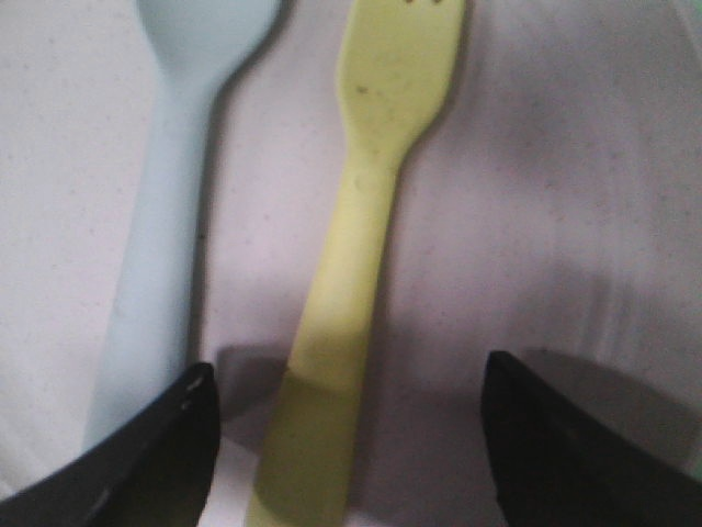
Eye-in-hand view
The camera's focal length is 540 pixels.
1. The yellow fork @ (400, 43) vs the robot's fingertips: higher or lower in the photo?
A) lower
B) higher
B)
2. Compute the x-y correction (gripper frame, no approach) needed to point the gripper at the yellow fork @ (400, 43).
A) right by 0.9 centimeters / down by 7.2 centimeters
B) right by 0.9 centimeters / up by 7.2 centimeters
B)
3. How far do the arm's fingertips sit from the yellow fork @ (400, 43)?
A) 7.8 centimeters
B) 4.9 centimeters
A)
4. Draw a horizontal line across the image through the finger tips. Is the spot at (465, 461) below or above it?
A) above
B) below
B)
